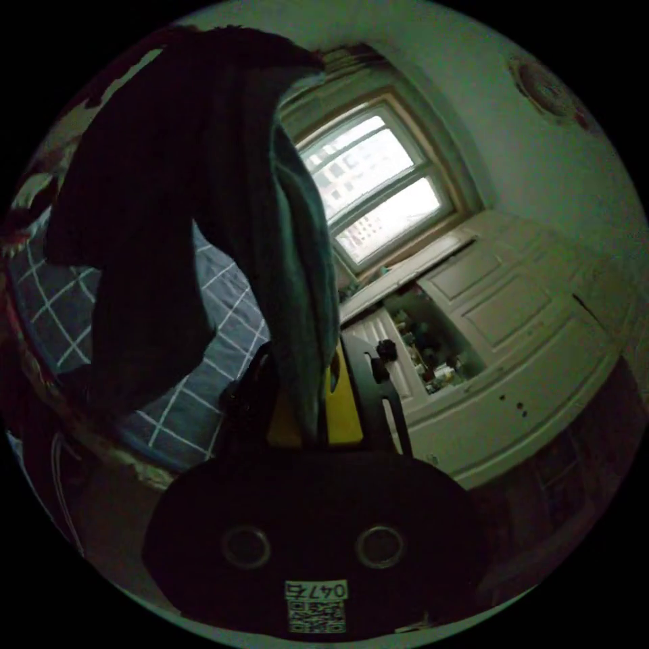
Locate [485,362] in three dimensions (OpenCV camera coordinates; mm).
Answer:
(942, 189, 890)

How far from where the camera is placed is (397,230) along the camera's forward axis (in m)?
2.25

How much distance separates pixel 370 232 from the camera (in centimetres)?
226.8

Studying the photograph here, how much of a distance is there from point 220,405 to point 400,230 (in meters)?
2.69

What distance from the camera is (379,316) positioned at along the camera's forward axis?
1765mm

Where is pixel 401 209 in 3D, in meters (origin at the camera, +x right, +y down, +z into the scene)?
(0.979, -1.571, 2.086)

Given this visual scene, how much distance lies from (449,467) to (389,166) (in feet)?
9.84

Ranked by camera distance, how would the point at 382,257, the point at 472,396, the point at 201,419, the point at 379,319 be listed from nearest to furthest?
the point at 201,419, the point at 472,396, the point at 379,319, the point at 382,257

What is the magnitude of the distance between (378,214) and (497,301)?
1772 mm

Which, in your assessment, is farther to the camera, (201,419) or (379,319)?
(379,319)

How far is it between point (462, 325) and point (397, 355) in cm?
52.6

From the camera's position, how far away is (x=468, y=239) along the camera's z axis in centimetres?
151.2

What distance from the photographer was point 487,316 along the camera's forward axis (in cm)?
103.6

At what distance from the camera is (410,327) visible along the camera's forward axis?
5.489ft

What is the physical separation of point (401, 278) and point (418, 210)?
119.7 cm

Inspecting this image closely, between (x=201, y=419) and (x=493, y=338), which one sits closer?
(x=201, y=419)

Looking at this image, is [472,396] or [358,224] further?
[358,224]

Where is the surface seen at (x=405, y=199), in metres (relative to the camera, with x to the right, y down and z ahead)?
(1.014, -1.688, 2.005)

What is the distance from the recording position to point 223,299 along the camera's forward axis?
0.98 m

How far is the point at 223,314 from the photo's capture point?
3.051 ft

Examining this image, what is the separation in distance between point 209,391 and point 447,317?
154.7 cm

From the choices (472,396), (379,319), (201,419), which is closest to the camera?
(201,419)

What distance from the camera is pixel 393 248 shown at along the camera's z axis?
2.35 metres
